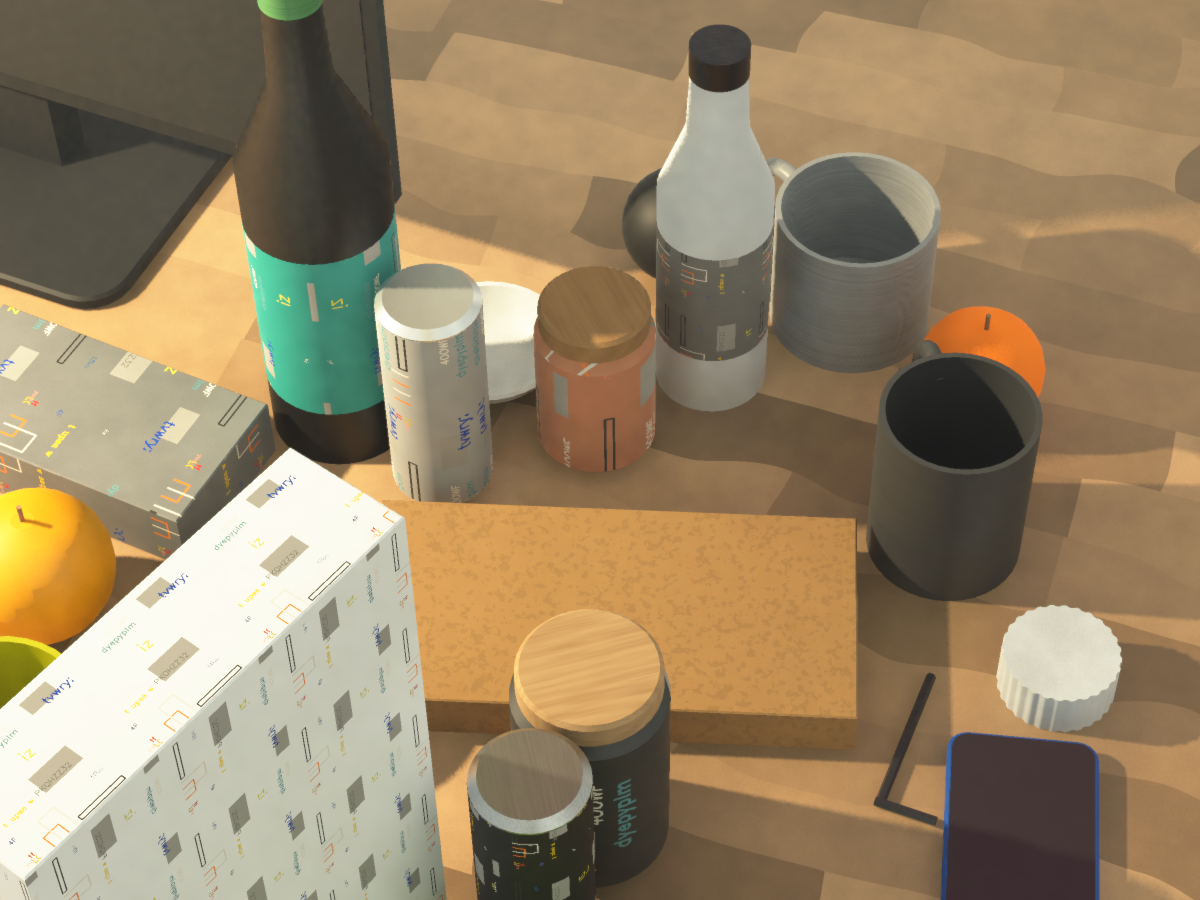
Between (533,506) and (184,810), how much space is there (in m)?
0.42

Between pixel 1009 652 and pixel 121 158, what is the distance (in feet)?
1.99

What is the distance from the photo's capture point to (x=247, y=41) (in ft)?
4.47

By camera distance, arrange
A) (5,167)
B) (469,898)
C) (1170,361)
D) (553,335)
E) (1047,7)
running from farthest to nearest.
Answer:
(1047,7), (5,167), (1170,361), (553,335), (469,898)

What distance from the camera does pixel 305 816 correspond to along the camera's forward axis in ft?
3.33

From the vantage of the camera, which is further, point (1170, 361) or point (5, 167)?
point (5, 167)

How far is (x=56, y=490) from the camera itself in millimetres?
1297

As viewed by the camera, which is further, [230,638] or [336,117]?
[336,117]

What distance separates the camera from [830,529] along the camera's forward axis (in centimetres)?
131.7

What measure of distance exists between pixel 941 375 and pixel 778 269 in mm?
138

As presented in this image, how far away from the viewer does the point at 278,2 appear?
117.7cm

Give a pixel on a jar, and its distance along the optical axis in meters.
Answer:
(595, 369), 1.314 meters

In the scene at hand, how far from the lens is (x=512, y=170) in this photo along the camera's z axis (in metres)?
1.53

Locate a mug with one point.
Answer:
(852, 228)

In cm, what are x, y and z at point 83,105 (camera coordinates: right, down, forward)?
(-28.9, -19.2, 145.8)

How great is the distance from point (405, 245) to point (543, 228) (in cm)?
8.0

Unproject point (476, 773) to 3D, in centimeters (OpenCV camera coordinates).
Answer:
(-5.2, 13.6, 109.7)

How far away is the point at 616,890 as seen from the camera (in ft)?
3.98

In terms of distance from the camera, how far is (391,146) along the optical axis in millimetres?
1379
